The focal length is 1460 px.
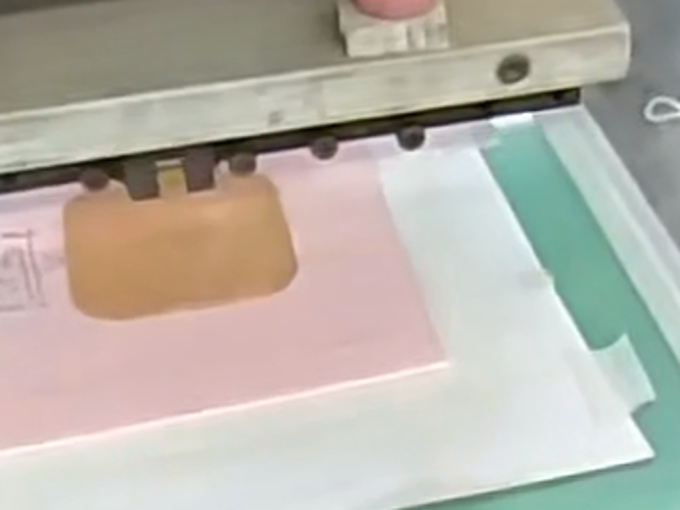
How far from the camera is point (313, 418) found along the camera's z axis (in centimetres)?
47.8

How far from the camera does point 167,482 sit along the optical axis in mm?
461

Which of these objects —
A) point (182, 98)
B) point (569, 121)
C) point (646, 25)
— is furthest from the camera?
point (646, 25)

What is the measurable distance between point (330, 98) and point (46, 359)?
0.14m

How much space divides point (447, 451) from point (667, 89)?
0.817ft

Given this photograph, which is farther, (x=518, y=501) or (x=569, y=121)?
(x=569, y=121)

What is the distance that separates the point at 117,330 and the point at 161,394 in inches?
1.47

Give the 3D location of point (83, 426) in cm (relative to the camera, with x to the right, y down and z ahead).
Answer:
(-8.3, 5.6, 48.3)

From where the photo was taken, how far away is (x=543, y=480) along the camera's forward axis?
45.1cm

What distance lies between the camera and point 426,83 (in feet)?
1.50

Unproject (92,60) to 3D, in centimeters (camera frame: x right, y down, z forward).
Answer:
(-7.5, -5.9, 46.1)

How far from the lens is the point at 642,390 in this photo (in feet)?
1.57

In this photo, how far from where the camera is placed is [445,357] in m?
0.49

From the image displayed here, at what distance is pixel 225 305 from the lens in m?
0.53

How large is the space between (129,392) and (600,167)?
210 mm

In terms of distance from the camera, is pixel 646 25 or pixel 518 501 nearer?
pixel 518 501

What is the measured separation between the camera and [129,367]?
19.82 inches

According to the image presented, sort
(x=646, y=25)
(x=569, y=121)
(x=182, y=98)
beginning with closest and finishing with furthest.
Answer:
1. (x=182, y=98)
2. (x=569, y=121)
3. (x=646, y=25)

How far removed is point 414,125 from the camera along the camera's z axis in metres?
0.50

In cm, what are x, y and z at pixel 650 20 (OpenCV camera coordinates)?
(14.7, -11.1, 68.8)

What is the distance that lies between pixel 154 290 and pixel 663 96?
23.3 centimetres

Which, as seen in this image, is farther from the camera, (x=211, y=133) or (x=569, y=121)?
(x=569, y=121)

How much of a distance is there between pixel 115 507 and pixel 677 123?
28.9cm
